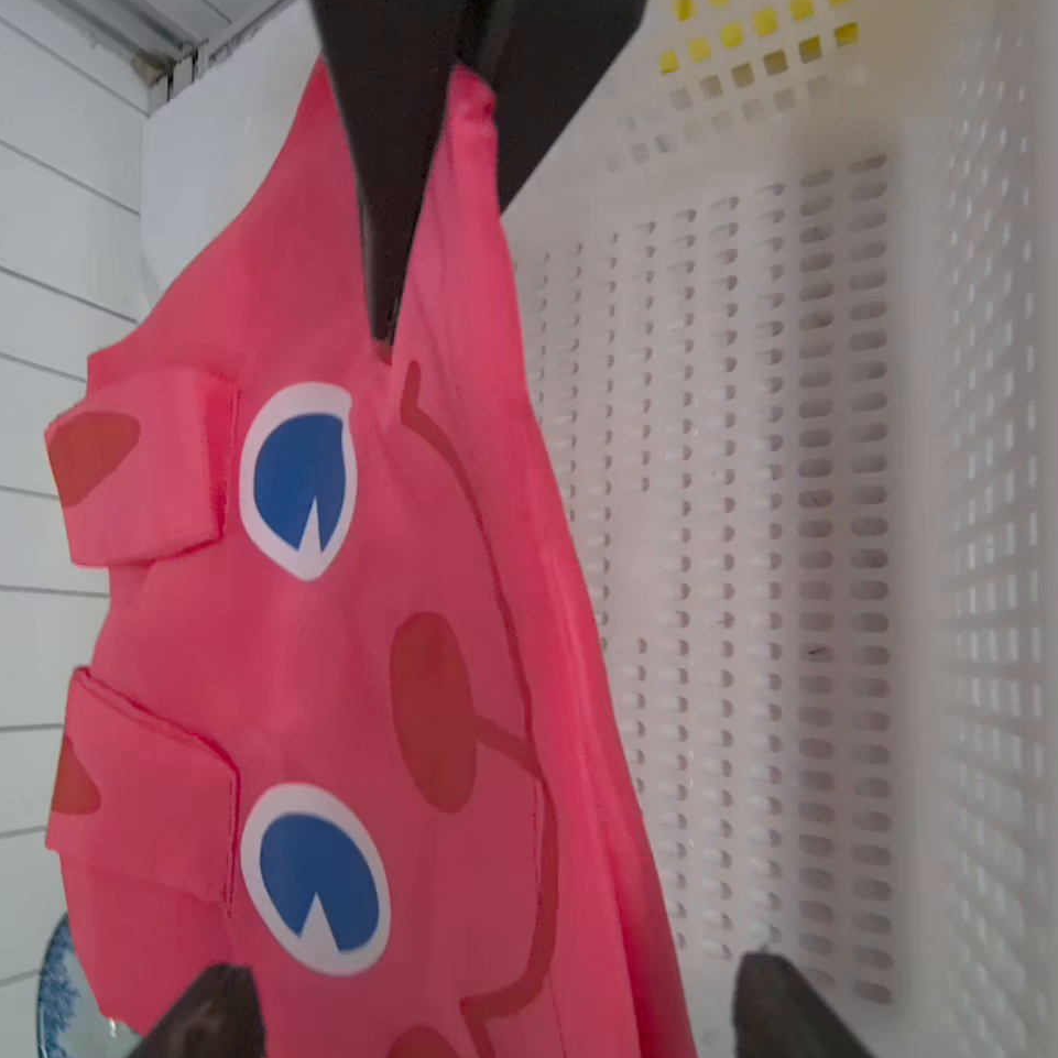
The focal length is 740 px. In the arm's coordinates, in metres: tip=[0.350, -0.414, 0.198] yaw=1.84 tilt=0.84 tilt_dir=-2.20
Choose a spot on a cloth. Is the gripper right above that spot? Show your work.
Cloth: pixel (346, 797)
Where the gripper would land: (776, 804)
Gap right in the picture ≈ -0.062 m
Gap up in the picture ≈ 0.013 m
Picture right, in the arm's axes = (cos(yaw), sin(yaw)) = (cos(1.84), sin(1.84)) = (-0.266, 0.964)
Picture up, in the arm's axes = (-sin(yaw), cos(yaw)) = (-0.964, -0.266)
Move = gap right × picture right + gap up × picture up = -0.062 × (-0.266, 0.964) + 0.013 × (-0.964, -0.266) = (0.004, -0.063) m
New position = tip + move = (0.350, -0.414) + (0.004, -0.063) = (0.354, -0.477) m
Length of the move = √(0.004² + (-0.063)²) = 0.063 m
Lined up (within 0.02 m)? 0.063 ≥ 0.02, so no
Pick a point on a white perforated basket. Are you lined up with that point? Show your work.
White perforated basket: pixel (816, 219)
Where the gripper would land: (776, 804)
Gap right in the picture ≈ 0.026 m
Gap up in the picture ≈ 0.180 m
Picture right, in the arm's axes = (cos(yaw), sin(yaw)) = (cos(1.84), sin(1.84)) = (-0.266, 0.964)
Picture up, in the arm's axes = (-sin(yaw), cos(yaw)) = (-0.964, -0.266)
Move = gap right × picture right + gap up × picture up = 0.026 × (-0.266, 0.964) + 0.180 × (-0.964, -0.266) = (-0.180, -0.023) m
New position = tip + move = (0.350, -0.414) + (-0.180, -0.023) = (0.170, -0.437) m
Length of the move = √((-0.180)² + (-0.023)²) = 0.181 m
Lined up (within 0.02 m)? 0.181 ≥ 0.02, so no
